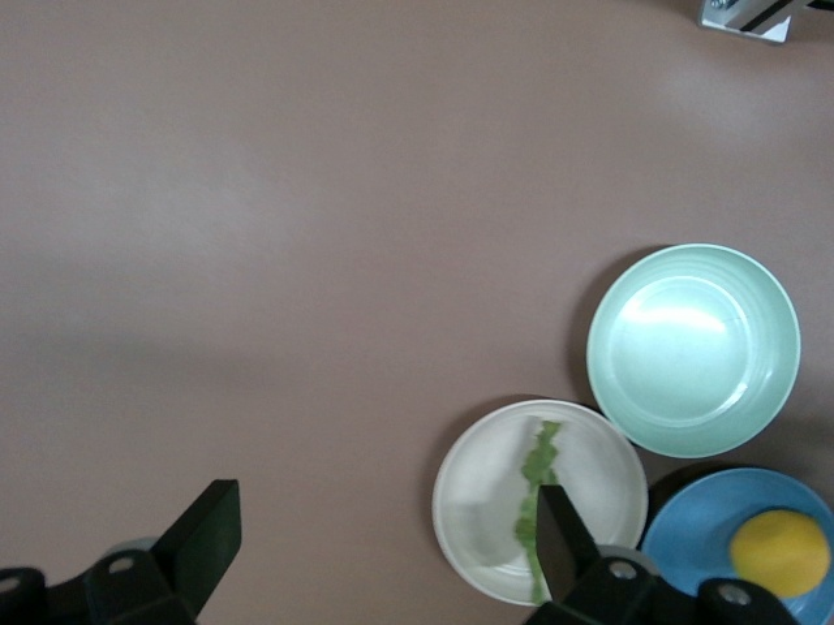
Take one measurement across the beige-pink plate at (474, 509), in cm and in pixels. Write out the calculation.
Physical span ≈ 19.6 cm
Opposite edges: (442, 550), (628, 441)
Apparent span = √((628 - 442)² + (550 - 441)²) = 216 px
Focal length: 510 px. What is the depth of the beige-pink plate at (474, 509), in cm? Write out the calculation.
Depth = focal length · physical span / apparent span = 510 · 19.6 / 216 = 46.3 cm
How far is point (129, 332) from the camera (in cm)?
46.5
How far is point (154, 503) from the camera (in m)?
0.476
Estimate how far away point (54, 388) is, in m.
0.466
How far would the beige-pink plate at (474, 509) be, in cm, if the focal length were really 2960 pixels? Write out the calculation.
Depth = focal length · physical span / apparent span = 2960 · 19.6 / 216 = 268.6 cm
